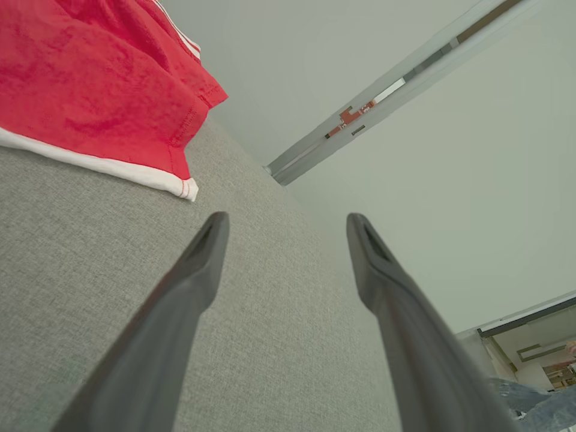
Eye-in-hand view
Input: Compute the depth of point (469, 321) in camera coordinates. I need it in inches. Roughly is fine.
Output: That's 45 in.
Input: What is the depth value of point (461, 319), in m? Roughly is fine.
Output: Estimated at 1.13 m.
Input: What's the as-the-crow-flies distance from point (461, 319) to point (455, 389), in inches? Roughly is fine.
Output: It's about 51 in.
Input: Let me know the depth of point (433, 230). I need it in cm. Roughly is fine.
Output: It's roughly 88 cm from the lens.
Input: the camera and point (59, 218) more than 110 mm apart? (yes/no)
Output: Yes.
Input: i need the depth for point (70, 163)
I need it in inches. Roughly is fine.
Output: Maybe 8 in.
